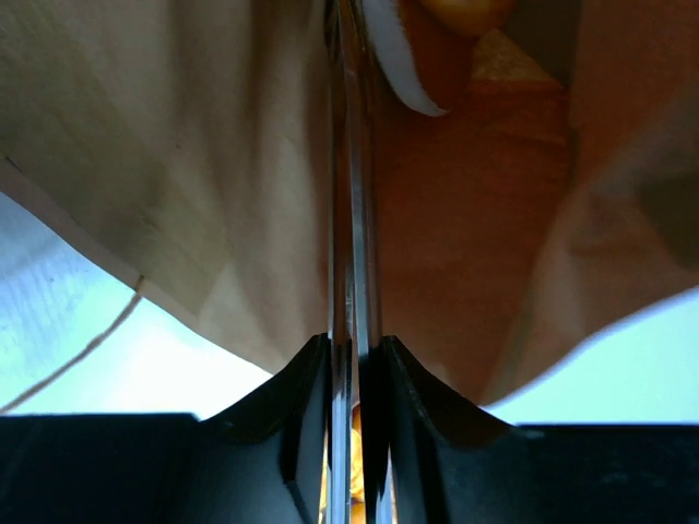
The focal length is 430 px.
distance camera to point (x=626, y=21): 8 in
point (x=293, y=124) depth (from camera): 9 in
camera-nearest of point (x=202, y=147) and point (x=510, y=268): point (x=202, y=147)
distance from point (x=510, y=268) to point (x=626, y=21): 5 in
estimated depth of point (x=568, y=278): 5 in
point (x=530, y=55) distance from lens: 12 in
